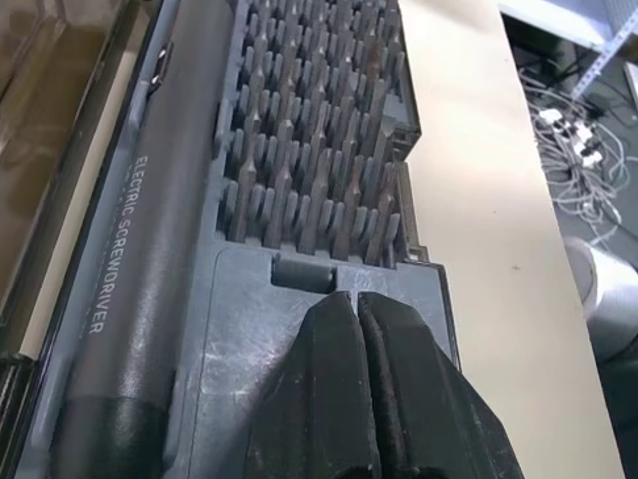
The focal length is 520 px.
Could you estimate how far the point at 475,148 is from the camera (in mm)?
184

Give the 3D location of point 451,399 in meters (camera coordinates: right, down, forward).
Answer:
(0.017, 0.021, 0.067)

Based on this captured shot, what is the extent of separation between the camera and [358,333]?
3.28 inches

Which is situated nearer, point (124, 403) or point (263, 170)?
point (124, 403)

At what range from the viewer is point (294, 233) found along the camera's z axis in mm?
115

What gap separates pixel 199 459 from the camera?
0.076 meters

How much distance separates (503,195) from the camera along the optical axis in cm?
17.3

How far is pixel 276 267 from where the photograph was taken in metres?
0.106

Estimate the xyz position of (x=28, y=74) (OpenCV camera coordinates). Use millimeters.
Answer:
(-76, -43, 136)

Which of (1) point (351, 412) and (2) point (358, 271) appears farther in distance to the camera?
(2) point (358, 271)

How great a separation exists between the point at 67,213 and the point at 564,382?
130mm

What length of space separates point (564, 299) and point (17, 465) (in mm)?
142

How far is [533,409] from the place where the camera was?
12.8cm

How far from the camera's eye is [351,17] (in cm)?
16.9

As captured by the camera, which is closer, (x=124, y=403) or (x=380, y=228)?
(x=124, y=403)

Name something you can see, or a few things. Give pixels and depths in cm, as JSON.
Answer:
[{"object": "grey screwdriver pen", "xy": [141, 308], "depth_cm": 8.3}]

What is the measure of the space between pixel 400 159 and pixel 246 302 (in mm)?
67

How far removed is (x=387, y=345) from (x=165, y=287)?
0.038m
